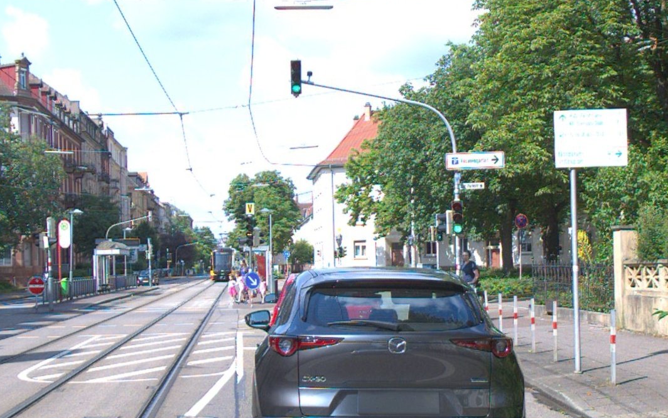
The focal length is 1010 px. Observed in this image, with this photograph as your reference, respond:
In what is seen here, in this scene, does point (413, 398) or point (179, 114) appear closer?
point (413, 398)

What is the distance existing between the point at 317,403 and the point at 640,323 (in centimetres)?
1532

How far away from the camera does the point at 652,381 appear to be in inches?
497

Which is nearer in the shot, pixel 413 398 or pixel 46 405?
pixel 413 398

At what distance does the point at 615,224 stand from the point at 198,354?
9.27 m

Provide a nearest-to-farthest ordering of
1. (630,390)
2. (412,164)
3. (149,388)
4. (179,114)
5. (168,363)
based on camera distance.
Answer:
(630,390), (149,388), (168,363), (179,114), (412,164)

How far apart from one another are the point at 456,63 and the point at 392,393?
38.7 m

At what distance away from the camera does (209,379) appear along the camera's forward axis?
13956 millimetres

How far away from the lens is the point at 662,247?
757 inches

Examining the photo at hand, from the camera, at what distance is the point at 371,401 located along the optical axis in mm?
6020

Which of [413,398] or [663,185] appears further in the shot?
[663,185]

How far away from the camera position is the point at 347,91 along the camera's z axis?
2618cm

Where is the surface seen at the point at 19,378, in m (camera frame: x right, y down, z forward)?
(-4.55, 2.33, 14.55)

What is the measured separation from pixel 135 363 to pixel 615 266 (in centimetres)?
1045

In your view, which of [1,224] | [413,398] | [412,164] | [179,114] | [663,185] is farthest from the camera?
[1,224]

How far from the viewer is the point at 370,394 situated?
6.10m

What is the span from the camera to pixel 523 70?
33.2m

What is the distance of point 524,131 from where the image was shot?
33.1m

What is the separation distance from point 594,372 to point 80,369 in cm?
781

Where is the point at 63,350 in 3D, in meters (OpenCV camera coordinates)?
(-5.25, 2.60, 19.54)

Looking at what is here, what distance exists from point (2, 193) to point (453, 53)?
34259mm

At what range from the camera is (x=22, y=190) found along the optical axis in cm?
6795

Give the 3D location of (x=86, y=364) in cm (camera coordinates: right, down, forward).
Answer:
(-406, 243, 1658)
